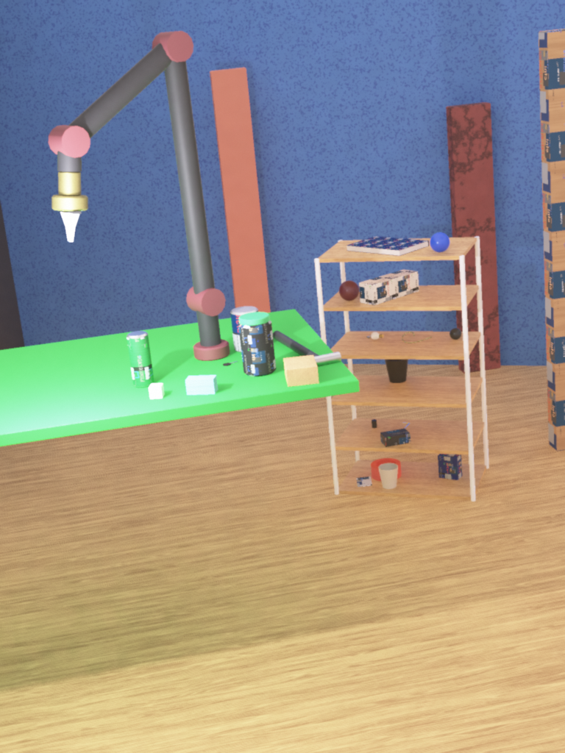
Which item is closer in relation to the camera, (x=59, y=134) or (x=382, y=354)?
(x=59, y=134)

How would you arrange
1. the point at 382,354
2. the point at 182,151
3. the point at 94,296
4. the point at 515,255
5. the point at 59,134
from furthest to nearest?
1. the point at 94,296
2. the point at 515,255
3. the point at 382,354
4. the point at 182,151
5. the point at 59,134

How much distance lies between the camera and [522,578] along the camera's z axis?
3531 millimetres

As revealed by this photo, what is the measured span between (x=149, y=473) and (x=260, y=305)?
1274 millimetres

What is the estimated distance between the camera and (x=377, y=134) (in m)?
5.362

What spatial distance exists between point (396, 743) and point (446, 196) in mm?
3107

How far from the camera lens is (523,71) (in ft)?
16.627

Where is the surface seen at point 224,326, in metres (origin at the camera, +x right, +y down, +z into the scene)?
(-0.167, -0.146, 3.359)

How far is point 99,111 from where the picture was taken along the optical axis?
8.974ft

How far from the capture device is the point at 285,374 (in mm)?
2860

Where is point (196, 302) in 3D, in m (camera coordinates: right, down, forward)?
(-0.224, -0.191, 3.002)

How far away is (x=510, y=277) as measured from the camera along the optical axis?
5.377 m

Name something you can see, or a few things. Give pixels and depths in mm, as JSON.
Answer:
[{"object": "block", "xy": [156, 390], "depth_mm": 2768}, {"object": "can", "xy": [140, 359], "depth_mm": 2842}]

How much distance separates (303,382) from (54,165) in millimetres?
3579

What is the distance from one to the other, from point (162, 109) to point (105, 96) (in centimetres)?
298.7

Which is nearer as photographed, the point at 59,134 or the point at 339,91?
the point at 59,134

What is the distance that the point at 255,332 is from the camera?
9.271 ft

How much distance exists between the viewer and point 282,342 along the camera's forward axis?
3092 mm
